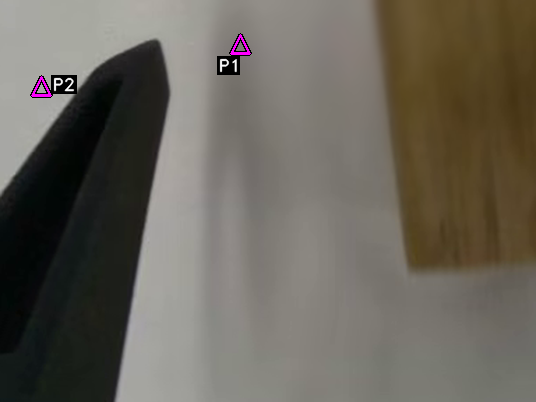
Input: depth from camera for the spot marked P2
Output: 16.4 centimetres
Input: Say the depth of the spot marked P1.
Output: 15.6 centimetres
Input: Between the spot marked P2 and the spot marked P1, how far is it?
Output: 3.6 centimetres
